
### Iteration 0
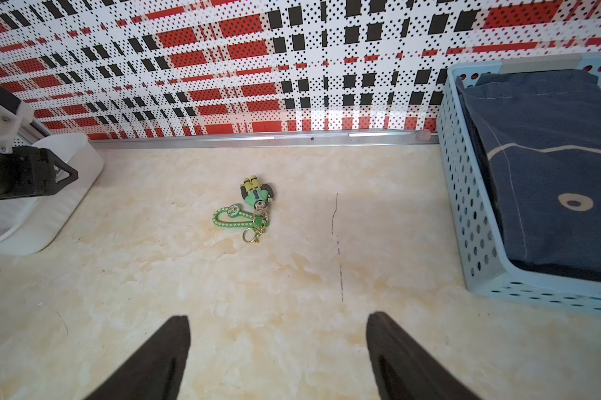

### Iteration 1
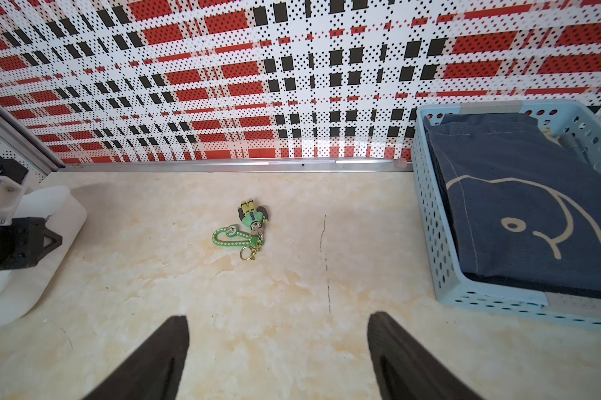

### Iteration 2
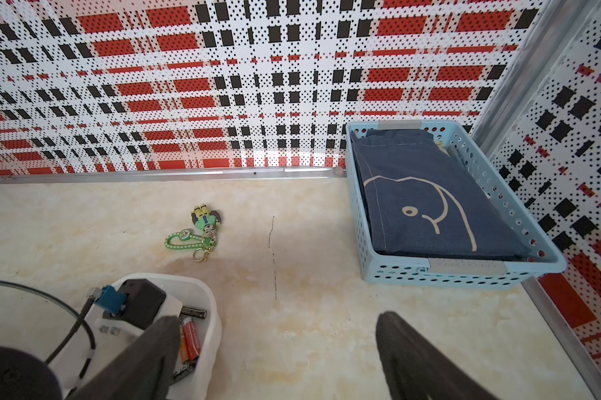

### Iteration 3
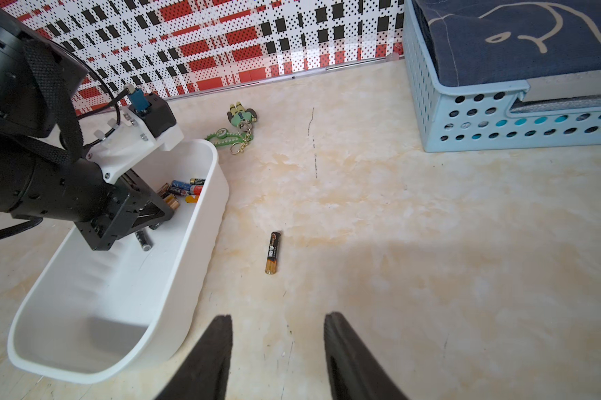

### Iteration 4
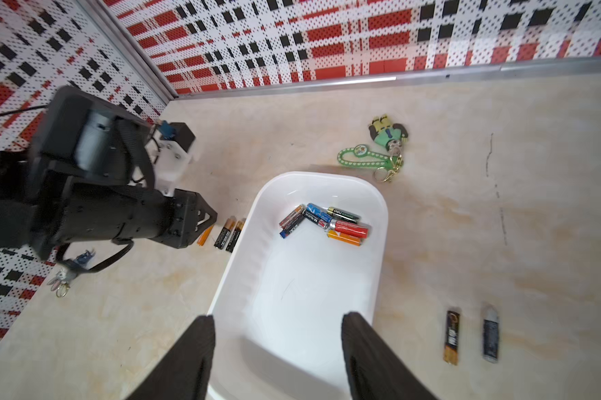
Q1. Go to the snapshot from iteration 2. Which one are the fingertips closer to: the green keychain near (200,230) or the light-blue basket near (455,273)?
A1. light-blue basket

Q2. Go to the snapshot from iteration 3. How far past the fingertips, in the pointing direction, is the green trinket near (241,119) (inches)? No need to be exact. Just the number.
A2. 14

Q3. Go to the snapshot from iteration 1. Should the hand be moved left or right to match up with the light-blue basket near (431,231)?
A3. right

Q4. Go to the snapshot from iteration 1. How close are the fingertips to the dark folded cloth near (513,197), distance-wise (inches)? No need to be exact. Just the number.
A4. 12

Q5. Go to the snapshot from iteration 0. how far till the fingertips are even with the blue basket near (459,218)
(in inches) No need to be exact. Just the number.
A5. 7

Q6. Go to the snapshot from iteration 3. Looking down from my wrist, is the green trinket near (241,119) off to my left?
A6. yes

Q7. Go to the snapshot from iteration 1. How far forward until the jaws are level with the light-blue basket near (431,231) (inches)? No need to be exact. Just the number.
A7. 8

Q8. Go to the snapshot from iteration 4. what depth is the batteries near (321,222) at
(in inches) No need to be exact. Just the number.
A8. 13

